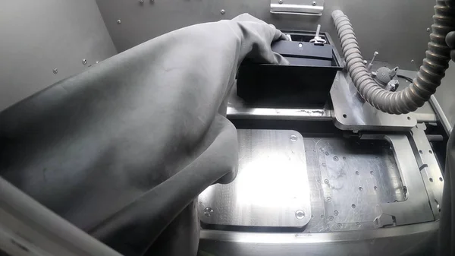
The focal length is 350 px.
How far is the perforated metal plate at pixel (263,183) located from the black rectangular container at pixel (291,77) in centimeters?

Approximately 28.2cm

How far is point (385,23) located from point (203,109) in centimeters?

Approximately 71.5cm

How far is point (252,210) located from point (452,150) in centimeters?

Approximately 45.1cm

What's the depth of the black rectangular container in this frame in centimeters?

Approximately 89.0cm

